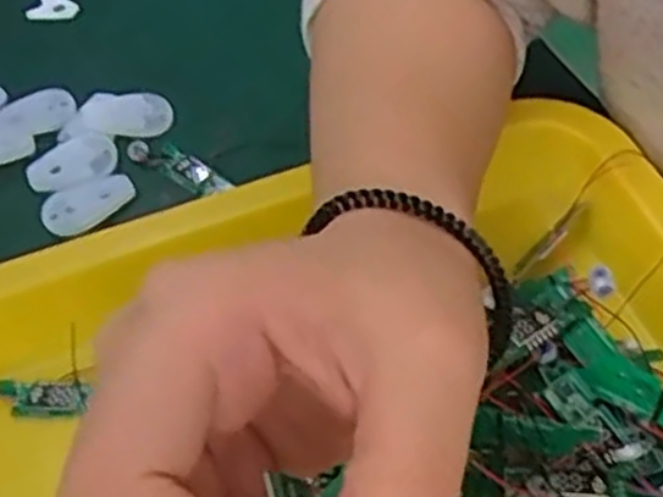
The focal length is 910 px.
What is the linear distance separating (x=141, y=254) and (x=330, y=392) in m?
0.166

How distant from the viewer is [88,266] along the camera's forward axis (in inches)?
12.33

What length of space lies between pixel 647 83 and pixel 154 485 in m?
0.229

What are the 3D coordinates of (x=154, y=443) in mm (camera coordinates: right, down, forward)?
(-26, 29, 136)

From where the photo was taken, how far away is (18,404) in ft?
1.009

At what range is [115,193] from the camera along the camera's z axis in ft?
1.206

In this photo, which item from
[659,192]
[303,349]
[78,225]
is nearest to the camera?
[303,349]

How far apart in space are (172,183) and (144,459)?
0.807ft

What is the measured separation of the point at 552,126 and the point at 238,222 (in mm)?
116

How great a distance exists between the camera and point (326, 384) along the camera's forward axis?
0.162m

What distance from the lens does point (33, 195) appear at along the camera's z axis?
1.236 feet

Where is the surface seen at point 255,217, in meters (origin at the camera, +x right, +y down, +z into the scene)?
(-0.026, -0.011, 0.317)

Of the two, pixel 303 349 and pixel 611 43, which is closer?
pixel 303 349

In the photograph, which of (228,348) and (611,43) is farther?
(611,43)

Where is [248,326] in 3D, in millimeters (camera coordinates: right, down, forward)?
(-14, 13, 153)

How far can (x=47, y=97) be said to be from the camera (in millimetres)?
403

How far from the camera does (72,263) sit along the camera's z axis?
12.34 inches

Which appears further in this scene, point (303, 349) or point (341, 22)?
point (341, 22)

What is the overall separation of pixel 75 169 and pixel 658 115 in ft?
0.747

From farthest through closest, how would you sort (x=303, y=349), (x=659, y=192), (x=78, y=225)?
(x=78, y=225)
(x=659, y=192)
(x=303, y=349)

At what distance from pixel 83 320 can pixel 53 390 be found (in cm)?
2.5

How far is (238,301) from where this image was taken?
0.508 feet

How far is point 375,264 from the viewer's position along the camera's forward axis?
17.5cm
